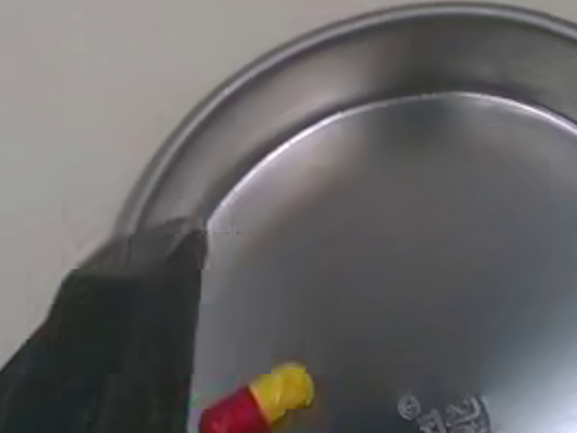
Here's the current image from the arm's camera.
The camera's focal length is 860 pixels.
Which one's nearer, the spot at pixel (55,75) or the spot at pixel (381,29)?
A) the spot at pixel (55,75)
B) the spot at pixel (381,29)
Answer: B
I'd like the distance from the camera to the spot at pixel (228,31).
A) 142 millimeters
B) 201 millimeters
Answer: B
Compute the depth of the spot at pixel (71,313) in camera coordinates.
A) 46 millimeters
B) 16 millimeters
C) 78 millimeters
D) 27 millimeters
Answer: C
